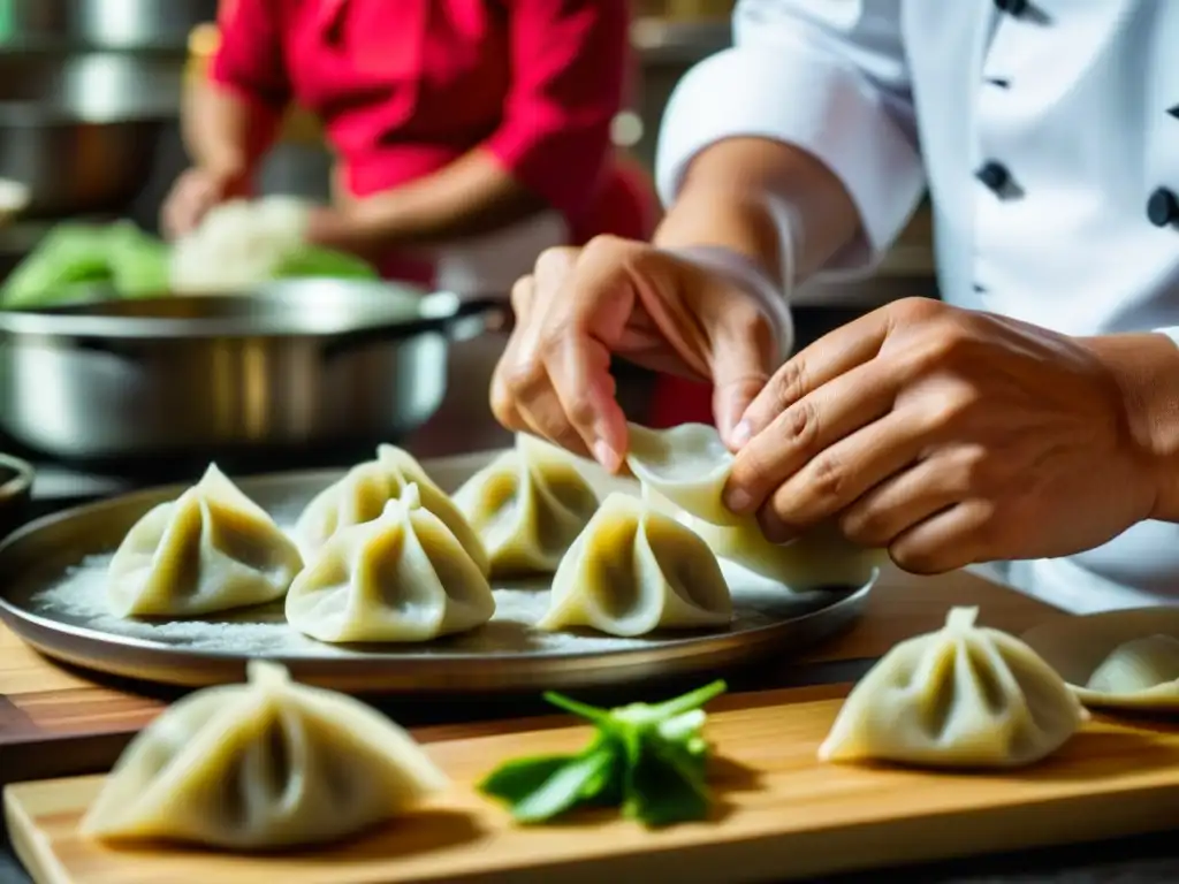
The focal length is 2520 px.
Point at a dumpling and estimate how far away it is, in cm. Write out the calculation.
Position in the image: (261, 770)
Endpoints: (103, 787), (425, 755)
Apparent size = √((425 − 103)² + (787 − 755)²) = 324 px
Real size ≈ 8.2 cm
Distance = focal length × real size ÷ apparent size = 2520 × 8.2 ÷ 324 = 63.8 cm
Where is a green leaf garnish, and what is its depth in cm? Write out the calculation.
Position in the image: (618, 764)
Endpoints: (484, 792), (705, 745)
Apparent size = √((705 − 484)² + (792 − 745)²) = 226 px
Real size ≈ 5.8 cm
Distance = focal length × real size ÷ apparent size = 2520 × 5.8 ÷ 226 = 64.7 cm
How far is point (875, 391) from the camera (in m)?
0.745
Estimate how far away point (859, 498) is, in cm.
77.0
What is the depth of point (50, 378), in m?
0.939
